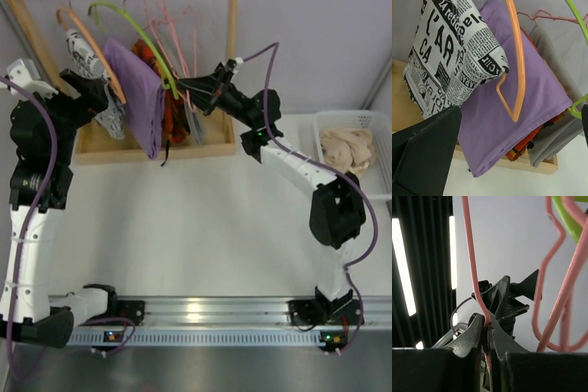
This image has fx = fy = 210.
What is the current distance between the fingertips and the black-and-white patterned garment near [445, 66]?
=> Estimated at 0.262 m.
